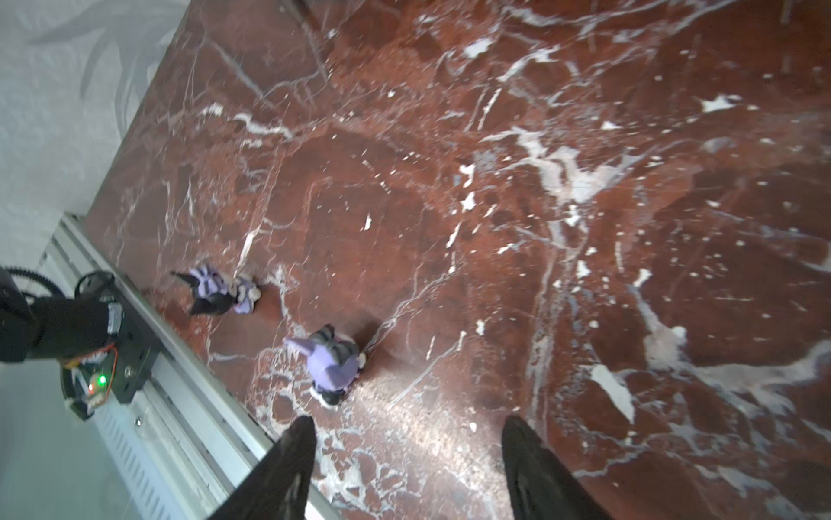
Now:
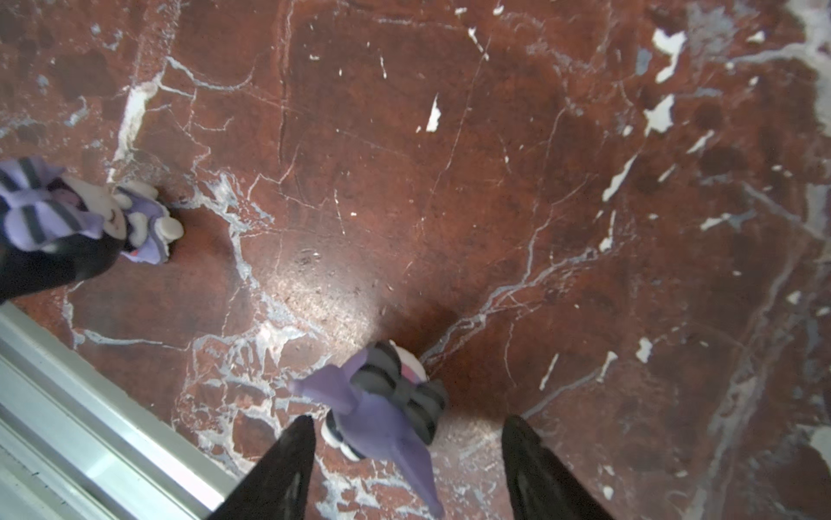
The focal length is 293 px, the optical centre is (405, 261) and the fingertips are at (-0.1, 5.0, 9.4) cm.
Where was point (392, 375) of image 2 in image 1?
[328, 336]
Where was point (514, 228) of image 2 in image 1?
[406, 269]
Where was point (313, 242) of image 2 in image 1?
[315, 291]
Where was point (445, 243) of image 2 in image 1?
[374, 282]
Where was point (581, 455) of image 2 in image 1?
[454, 401]
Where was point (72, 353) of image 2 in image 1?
[206, 367]
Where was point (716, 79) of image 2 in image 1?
[492, 180]
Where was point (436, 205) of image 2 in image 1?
[370, 263]
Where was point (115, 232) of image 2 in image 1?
[232, 292]
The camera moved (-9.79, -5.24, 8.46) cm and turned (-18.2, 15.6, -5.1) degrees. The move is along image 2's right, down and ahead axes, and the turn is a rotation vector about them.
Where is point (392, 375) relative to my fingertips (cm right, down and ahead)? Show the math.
In image 1: (328, 336)
Lens distortion: small
Without the rotation = (328, 336) rotated by (18.2, -15.6, 5.1) degrees = (234, 232)
Disparity in x = 234 - 392 = -158 px
Pixels from centre = 234 - 405 = -171 px
Depth = (focal length × move right - pixels from centre × move ahead) / disparity = (293 × (-9.79) - (-171) × 8.46) / (-158) = (-2868.47 - (-1446.66)) / (-158) = -1421.81 / (-158) = 9.0 cm
Right of the camera ≈ -0.4 cm
Down from the camera ≈ 3.3 cm
From the fingertips = (right, down, depth) - fingertips = (-0.4, 3.3, 9.0) - (-0.1, 5.0, 9.4) = (-0.3, -1.7, -0.4) cm
Is that point where the fingertips would close? maybe
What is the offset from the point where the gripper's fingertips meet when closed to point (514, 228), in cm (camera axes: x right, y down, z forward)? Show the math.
In image 1: (406, 269)
Lens distortion: small
Without the rotation = (406, 269) rotated by (18.2, -15.6, 5.1) degrees = (326, 168)
Disparity in x = 326 - 514 = -188 px
Pixels from centre = 326 - 405 = -79 px
Depth = (focal length × move right - pixels from centre × move ahead) / disparity = (293 × (-9.79) - (-79) × 8.46) / (-188) = (-2868.47 - (-668.34)) / (-188) = -2200.13 / (-188) = 11.7 cm
Right of the camera = (x - centre x) × depth / focal length = (514 - 405) × 11.7 / 293 = 4.4 cm
Down from the camera = (y - centre y) × depth / focal length = (228 - 261) × 11.7 / 293 = -1.3 cm
From the fingertips = (right, down, depth) - fingertips = (4.4, -1.3, 11.7) - (-0.1, 5.0, 9.4) = (4.5, -6.3, 2.3) cm
Is that point where the fingertips would close? no
